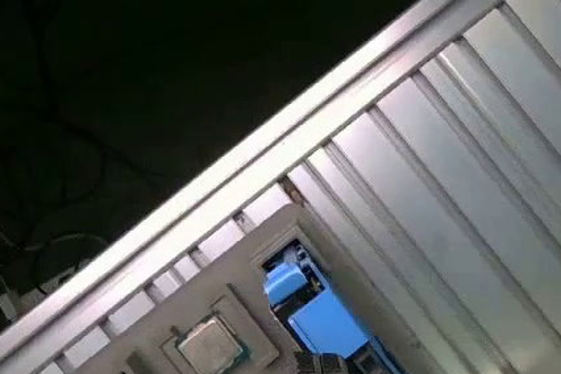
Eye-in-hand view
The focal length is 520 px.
1. gripper aperture needed for the processor chip? Tell me briefly.
I'd say 35 mm.
